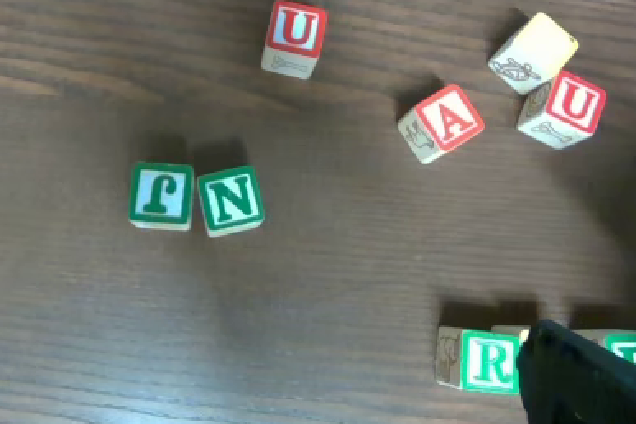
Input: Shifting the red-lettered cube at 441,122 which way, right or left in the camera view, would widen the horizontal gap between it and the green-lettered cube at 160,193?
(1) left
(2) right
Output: 2
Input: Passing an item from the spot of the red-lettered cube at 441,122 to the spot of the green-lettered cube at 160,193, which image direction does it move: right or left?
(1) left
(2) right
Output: 1
